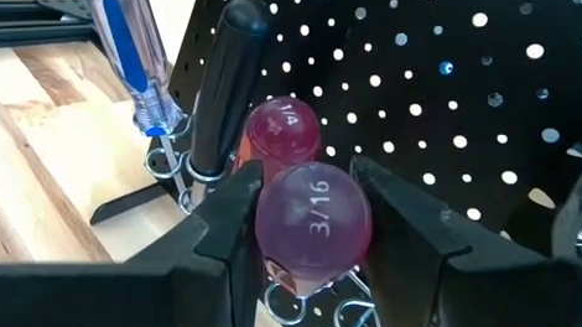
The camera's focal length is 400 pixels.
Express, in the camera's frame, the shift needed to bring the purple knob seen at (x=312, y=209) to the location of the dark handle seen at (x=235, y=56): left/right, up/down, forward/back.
Left by 0.024 metres / up by 0.044 metres / forward by 0.111 metres
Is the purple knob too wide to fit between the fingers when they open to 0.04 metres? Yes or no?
No
